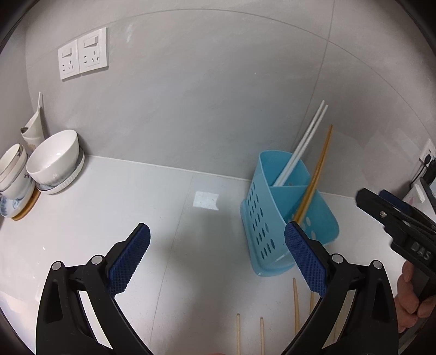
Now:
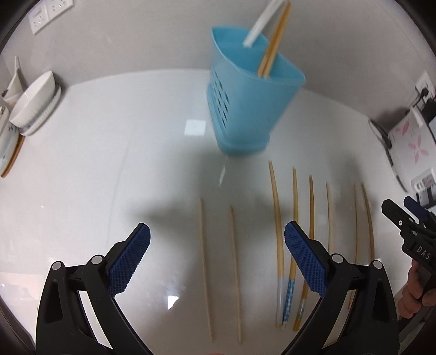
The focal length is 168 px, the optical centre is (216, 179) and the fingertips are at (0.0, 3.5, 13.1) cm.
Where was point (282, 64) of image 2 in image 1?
[318, 208]
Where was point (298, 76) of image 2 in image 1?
[334, 226]
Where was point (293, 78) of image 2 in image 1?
[329, 231]
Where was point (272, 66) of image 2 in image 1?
[307, 209]
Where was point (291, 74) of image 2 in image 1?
[327, 224]
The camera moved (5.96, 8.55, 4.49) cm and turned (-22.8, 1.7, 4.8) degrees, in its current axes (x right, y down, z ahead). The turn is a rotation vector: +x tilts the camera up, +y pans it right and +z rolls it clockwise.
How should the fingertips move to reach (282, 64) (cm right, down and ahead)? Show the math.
Match in image 1: (318, 208)
Lens distortion: too large to triangulate
Depth ≈ 16.4 cm
Right of the camera ≈ 8.4 cm
Down from the camera ≈ -14.5 cm
From the fingertips = (right, down, depth) - fingertips = (8.4, -14.5, 16.4) - (0.0, 3.5, 13.1) = (8.4, -18.0, 3.3) cm
Between the fingers? no
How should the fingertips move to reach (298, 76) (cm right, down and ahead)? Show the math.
Match in image 1: (334, 226)
Lens distortion: too large to triangulate
Depth ≈ 14.2 cm
Right of the camera ≈ 8.9 cm
Down from the camera ≈ -11.3 cm
From the fingertips = (right, down, depth) - fingertips = (8.9, -11.3, 14.2) - (0.0, 3.5, 13.1) = (8.9, -14.8, 1.1) cm
Between the fingers? no
